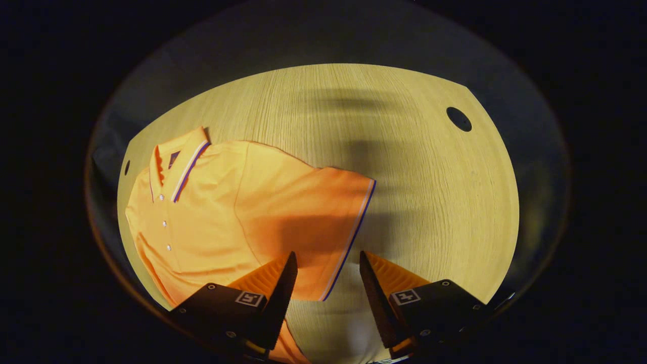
Measured from the camera, the point at (x=402, y=92) sits behind the point at (x=370, y=204) by 3.9 centimeters.
Along the camera's viewing axis, the point at (x=317, y=114) is 18.8 centimeters out.
From the viewpoint of this photo, the point at (x=454, y=146) is 16.6 centimeters away.
Measured from the camera, the point at (x=406, y=169) is 16.2 centimeters away.
When the point at (x=363, y=292) and the point at (x=188, y=205) are compared by camera distance, the farther is the point at (x=188, y=205).
The actual distance between the point at (x=402, y=92) and the point at (x=317, y=114) is close to 14.7 centimeters.
The distance of the point at (x=370, y=204) from the point at (x=454, y=146) is about 15.8 centimeters.
